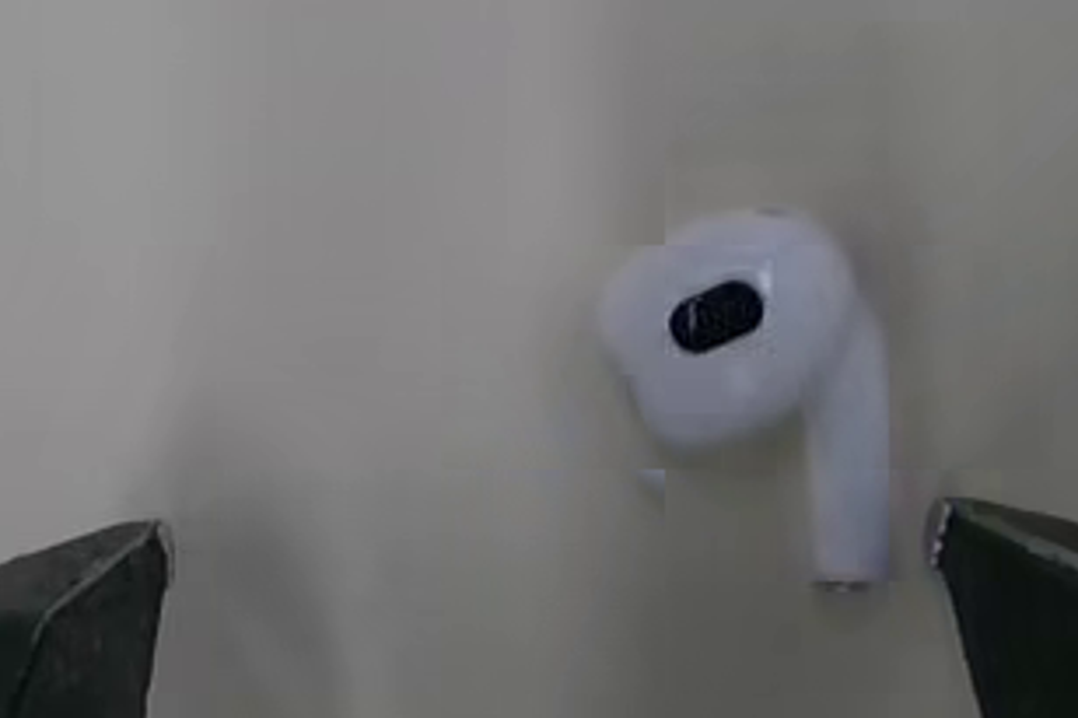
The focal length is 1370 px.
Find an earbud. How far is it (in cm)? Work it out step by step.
Position in the image: (740, 327)
Opposite edges: (686, 226), (873, 583)
Size in the image = sqrt((873 - 686)**2 + (583 - 226)**2) = 403 px
True size ~ 3.1 cm
Distance from the camera = focal length * true size / size in the image = 1370 * 3.1 / 403 = 10.5 cm
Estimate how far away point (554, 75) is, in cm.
9.6
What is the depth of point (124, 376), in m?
0.107
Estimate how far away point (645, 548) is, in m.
0.105
